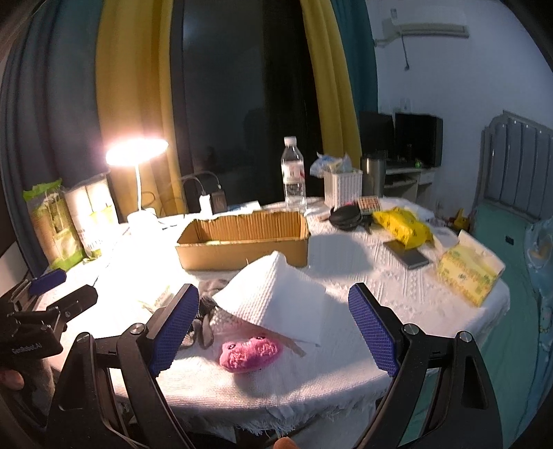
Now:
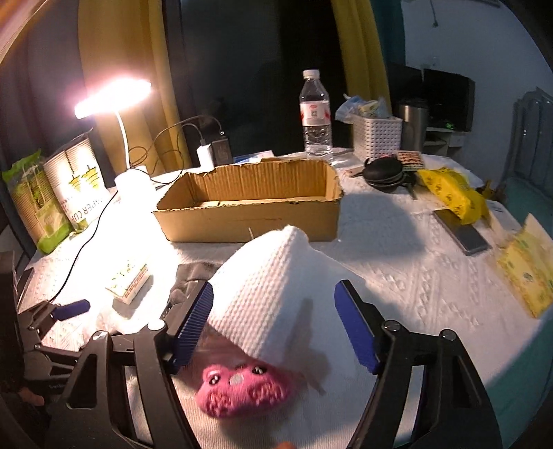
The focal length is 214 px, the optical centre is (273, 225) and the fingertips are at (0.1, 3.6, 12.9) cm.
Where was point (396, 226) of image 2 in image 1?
[353, 254]
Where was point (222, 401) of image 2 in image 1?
[238, 356]
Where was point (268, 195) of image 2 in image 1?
[257, 236]
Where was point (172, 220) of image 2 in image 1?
[190, 252]
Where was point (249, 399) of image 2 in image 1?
[256, 352]
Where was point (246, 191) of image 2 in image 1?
[241, 234]
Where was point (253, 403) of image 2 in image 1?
[258, 355]
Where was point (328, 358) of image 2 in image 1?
[304, 333]
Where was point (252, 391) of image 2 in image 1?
[257, 347]
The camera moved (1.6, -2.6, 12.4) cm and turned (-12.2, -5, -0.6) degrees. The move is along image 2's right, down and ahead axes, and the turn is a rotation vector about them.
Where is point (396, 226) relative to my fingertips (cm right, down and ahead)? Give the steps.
Same point in image 1: (353, 254)
Lens distortion: too large to triangulate
Depth: about 27.8 cm
Right of the camera: about 18.3 cm
Down from the camera: about 0.1 cm
Offset = (right, down, depth) - fingertips = (18.3, 0.1, 27.8) - (0.1, 3.6, 12.9) = (18.2, -3.5, 14.9) cm
Would the fingertips close on that exact spot? no
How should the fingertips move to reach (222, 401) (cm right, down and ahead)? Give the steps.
Same point in image 1: (238, 356)
Lens distortion: too large to triangulate
Depth: about 11.1 cm
Right of the camera: about -3.6 cm
Down from the camera: about 12.6 cm
Offset = (right, down, depth) - fingertips = (-3.6, 12.6, 11.1) - (0.1, 3.6, 12.9) = (-3.7, 9.0, -1.8) cm
Would the fingertips close on that exact spot? no
